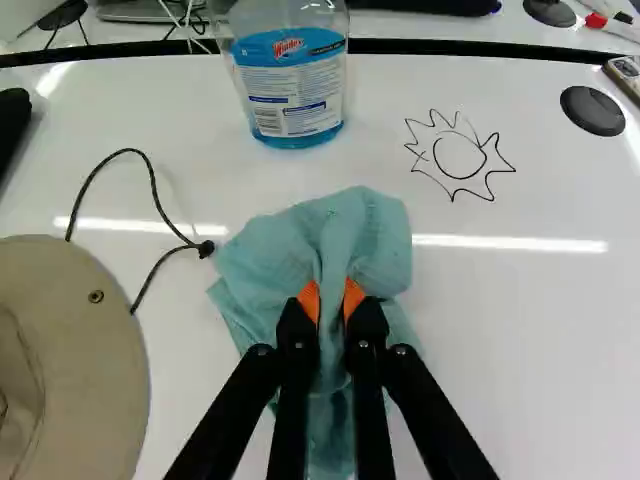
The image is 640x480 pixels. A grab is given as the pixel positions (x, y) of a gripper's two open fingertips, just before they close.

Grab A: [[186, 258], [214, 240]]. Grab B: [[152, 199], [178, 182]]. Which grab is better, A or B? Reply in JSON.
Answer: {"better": "B", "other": "off_balance"}

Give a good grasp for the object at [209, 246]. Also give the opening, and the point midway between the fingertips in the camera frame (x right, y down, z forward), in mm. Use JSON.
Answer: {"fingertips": [[145, 200], [196, 210]], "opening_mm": 59, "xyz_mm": [-167, -45, 252]}

